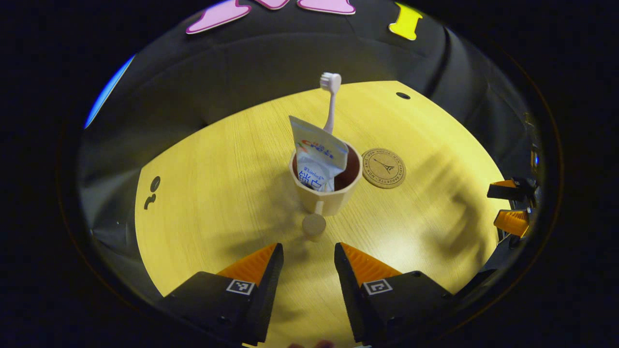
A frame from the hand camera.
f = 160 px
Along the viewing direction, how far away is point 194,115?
29 centimeters or so.

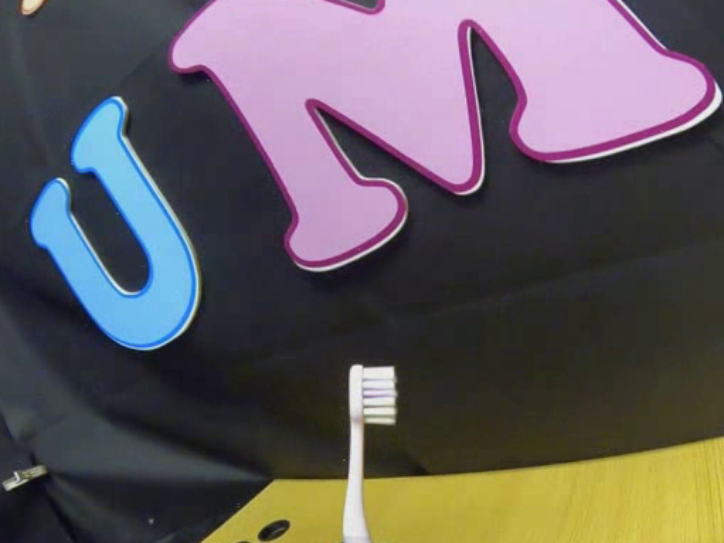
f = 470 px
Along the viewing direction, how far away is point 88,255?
54 centimeters or so.

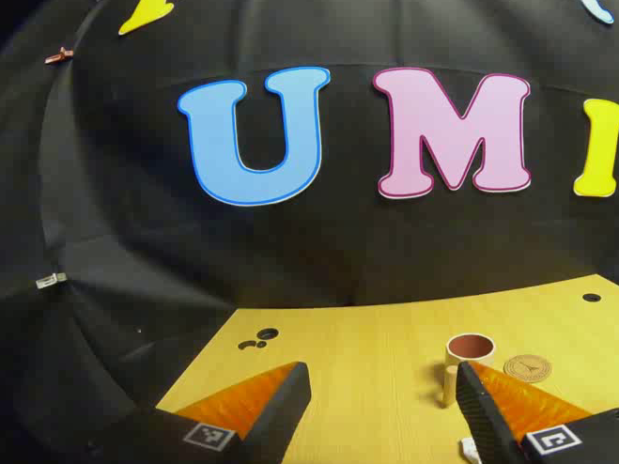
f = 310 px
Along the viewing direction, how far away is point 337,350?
58 centimeters or so.

